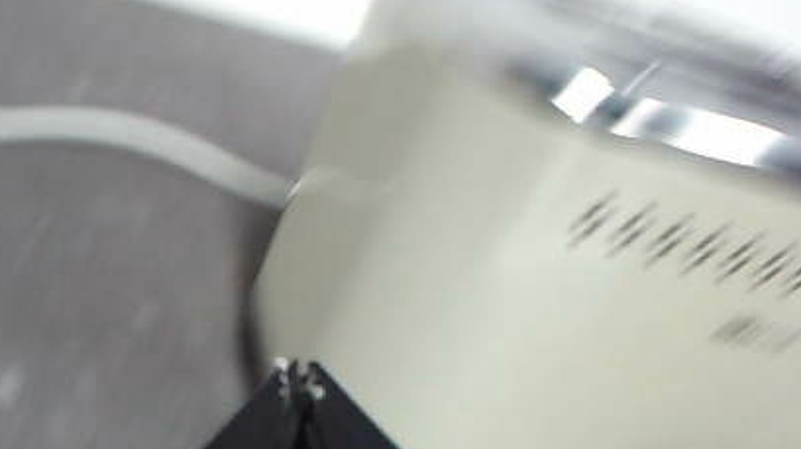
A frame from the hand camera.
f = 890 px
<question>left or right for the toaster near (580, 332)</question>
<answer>I'd say right.</answer>
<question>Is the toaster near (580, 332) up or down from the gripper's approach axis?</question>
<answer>You'd move down.</answer>
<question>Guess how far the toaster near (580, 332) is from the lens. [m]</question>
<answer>Approximately 0.274 m.</answer>
